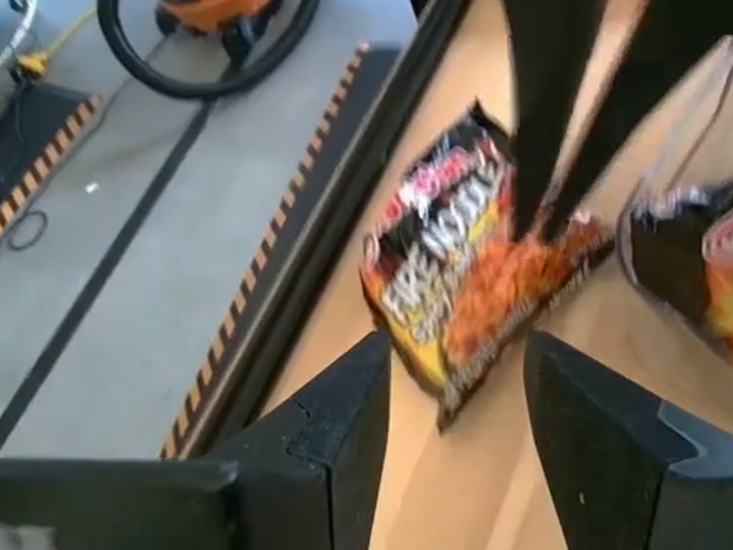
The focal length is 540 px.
Compute the distance between the fingertips and the packet at (x=707, y=237). Reply in plain English.
Looks like 129 mm.
